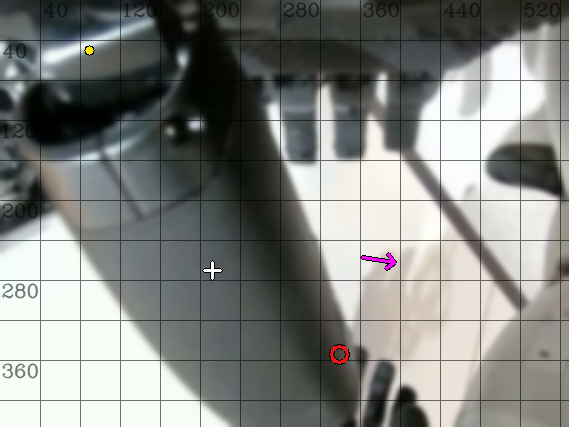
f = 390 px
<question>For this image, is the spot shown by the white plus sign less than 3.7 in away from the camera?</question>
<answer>Yep</answer>
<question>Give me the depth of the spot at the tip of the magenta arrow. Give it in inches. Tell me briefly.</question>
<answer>About 23.6 in from the camera.</answer>
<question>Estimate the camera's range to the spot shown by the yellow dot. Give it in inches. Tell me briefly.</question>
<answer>About 2.1 in.</answer>
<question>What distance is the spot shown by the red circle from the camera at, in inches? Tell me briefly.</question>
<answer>3.3 in.</answer>
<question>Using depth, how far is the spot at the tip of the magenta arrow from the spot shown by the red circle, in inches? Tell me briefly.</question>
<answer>~21.3 in</answer>
